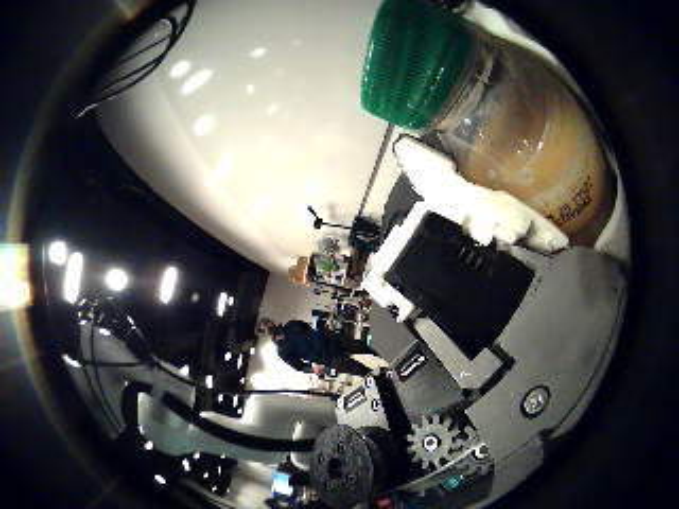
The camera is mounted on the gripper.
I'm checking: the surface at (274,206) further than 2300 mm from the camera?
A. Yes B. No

B

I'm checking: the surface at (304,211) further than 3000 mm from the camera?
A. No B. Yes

A

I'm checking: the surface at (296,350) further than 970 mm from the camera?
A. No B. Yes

B

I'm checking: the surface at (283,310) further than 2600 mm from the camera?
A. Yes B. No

A

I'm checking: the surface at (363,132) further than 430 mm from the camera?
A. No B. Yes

B

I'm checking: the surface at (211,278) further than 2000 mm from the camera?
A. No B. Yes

B

